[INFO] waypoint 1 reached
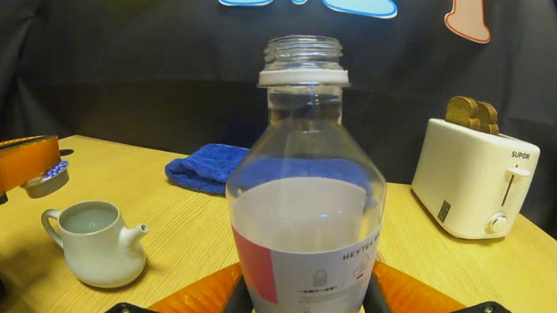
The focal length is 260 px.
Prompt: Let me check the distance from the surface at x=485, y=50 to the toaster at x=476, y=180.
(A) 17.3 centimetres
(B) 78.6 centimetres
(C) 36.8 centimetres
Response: (C) 36.8 centimetres

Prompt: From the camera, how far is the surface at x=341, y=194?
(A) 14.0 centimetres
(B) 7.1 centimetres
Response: (B) 7.1 centimetres

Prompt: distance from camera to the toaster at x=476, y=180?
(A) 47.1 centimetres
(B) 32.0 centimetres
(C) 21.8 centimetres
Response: (C) 21.8 centimetres

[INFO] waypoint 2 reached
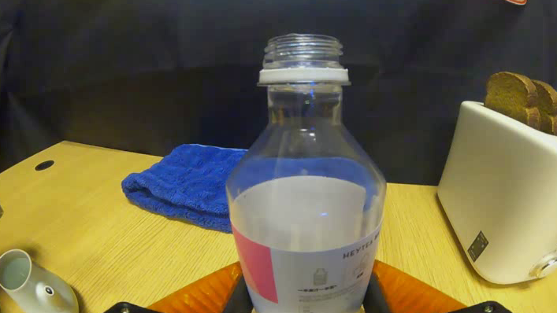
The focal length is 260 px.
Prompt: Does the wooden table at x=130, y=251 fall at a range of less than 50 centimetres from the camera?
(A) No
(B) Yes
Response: (B) Yes

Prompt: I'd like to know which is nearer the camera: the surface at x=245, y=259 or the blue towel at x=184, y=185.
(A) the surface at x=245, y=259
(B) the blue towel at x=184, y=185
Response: (A) the surface at x=245, y=259

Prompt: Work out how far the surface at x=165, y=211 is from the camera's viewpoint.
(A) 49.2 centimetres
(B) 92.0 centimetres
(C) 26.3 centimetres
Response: (C) 26.3 centimetres

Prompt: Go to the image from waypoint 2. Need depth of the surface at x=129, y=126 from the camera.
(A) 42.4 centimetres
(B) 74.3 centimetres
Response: (A) 42.4 centimetres

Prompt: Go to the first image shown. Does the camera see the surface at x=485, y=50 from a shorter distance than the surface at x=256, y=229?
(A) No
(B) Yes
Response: (A) No

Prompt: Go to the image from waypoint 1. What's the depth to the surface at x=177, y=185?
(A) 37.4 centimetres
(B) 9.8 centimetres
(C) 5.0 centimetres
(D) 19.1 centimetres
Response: (A) 37.4 centimetres

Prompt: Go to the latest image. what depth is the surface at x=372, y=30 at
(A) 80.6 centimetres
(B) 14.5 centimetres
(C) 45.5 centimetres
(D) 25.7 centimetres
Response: (D) 25.7 centimetres

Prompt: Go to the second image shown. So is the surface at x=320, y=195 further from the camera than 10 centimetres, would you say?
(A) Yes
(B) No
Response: (B) No

